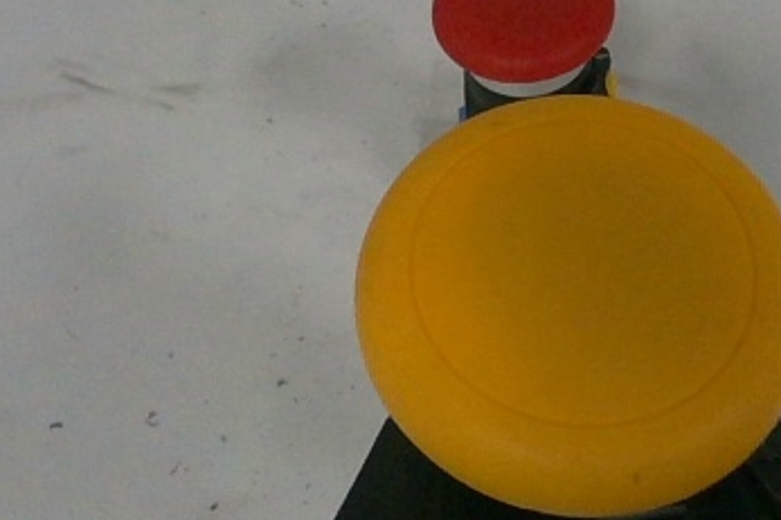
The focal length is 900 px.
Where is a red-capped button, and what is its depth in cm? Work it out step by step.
Location: (525, 10)
Opposite edges: (438, 36), (616, 4)
Span in pixels = √((616 − 438)² + (36 − 4)²) = 181 px
True span ≈ 3.7 cm
Depth = focal length × true span ÷ span in pixels = 900 × 3.7 ÷ 181 = 18.4 cm
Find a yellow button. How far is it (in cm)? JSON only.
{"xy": [586, 305], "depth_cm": 7.1}
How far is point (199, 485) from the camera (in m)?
0.217
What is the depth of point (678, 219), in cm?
7.5
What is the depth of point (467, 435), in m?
0.068
